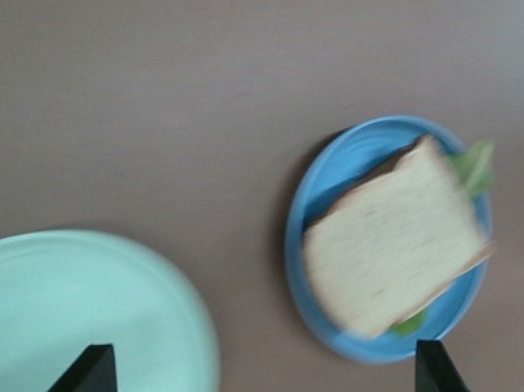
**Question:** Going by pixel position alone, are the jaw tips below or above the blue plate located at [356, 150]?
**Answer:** Below.

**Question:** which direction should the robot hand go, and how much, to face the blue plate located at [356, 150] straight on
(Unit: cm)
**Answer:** Right: 5.5 centimeters / up: 4.9 centimeters.

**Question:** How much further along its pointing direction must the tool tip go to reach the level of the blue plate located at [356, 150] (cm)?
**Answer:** 25.6 centimeters.

